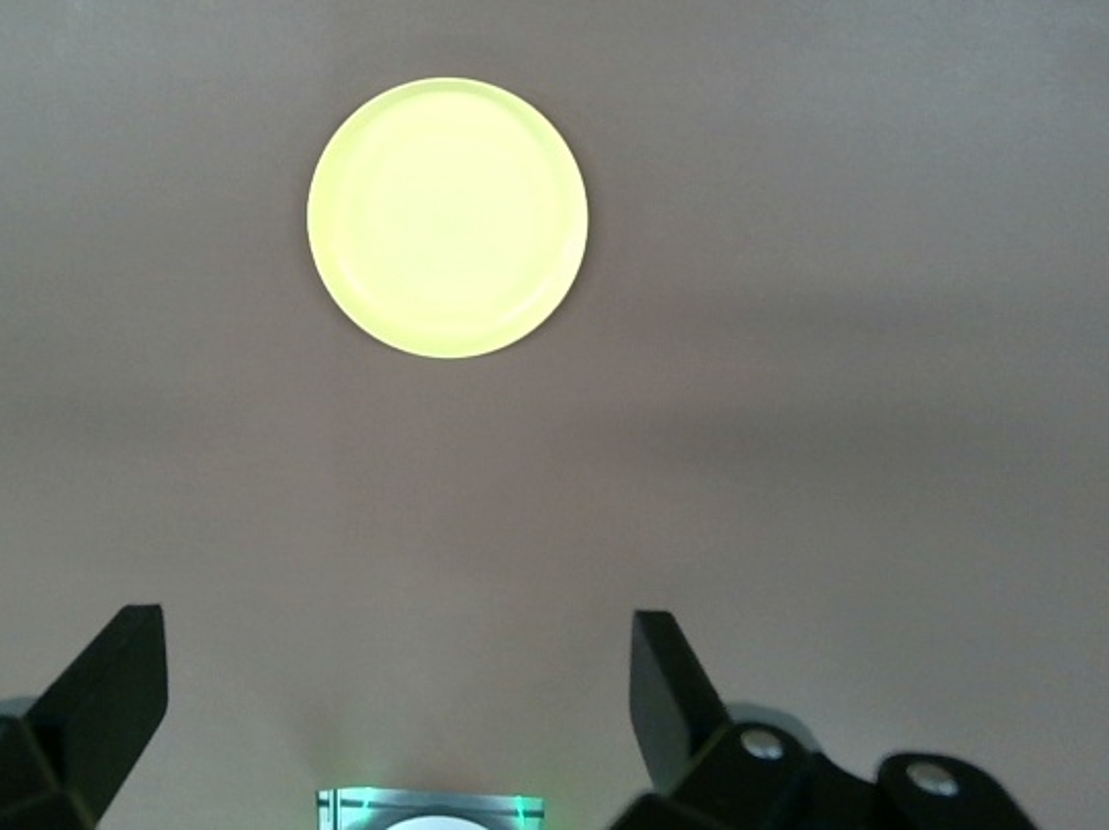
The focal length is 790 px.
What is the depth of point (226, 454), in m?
0.59
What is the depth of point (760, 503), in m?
0.59
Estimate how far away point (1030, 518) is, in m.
0.59
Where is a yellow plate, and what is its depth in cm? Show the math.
Pixel: (447, 197)
Edges: (307, 217), (586, 217)
Span in the image = 586 - 307 = 279 px
True span ≈ 18.5 cm
Distance = focal length · true span / span in the image = 790 · 18.5 / 279 = 52.4 cm
